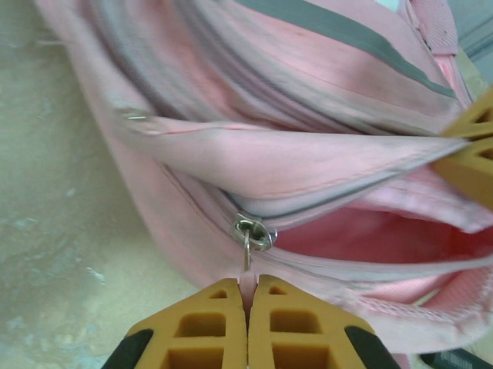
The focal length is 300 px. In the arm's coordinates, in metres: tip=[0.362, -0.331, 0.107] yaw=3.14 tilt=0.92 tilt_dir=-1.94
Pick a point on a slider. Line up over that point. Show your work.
Slider: pixel (255, 231)
Spot straight below the gripper: (181, 299)
Error right in the image ≈ -0.002 m
Error up in the image ≈ 0.018 m
Image right, in the arm's axes = (cos(yaw), sin(yaw)) = (cos(3.14), sin(3.14)) = (-1.000, 0.002)
Image up, in the arm's axes = (-sin(yaw), cos(yaw)) = (-0.002, -1.000)
Move = error right × image right + error up × image up = -0.002 × (-1.000, 0.002) + 0.018 × (-0.002, -1.000) = (0.002, -0.018) m
New position = tip + move = (0.362, -0.331) + (0.002, -0.018) = (0.364, -0.349) m
Length of the move = √(0.002² + (-0.018)²) = 0.018 m
Already lined up (within 0.02 m)? 0.018 < 0.02, so yes
